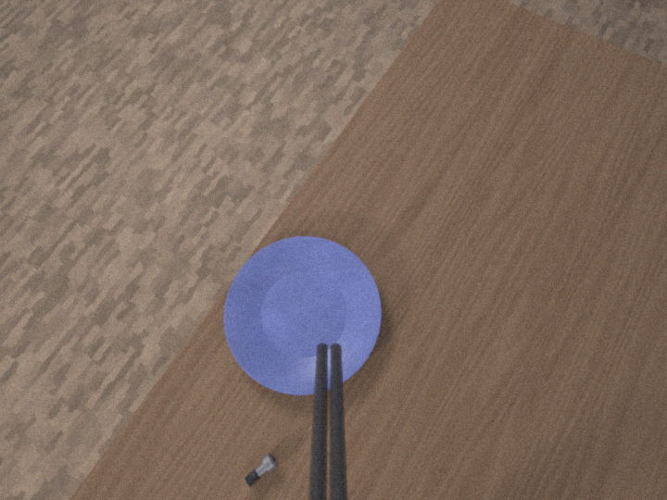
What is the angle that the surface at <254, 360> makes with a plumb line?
65 degrees.

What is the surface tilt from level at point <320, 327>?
0 degrees.

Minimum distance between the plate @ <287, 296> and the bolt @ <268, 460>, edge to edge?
6.3 centimetres.

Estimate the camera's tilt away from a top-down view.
18 degrees.

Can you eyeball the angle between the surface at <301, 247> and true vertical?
65 degrees.

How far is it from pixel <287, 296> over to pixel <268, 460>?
17.7 centimetres.

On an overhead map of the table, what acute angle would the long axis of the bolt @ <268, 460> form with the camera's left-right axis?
38 degrees.

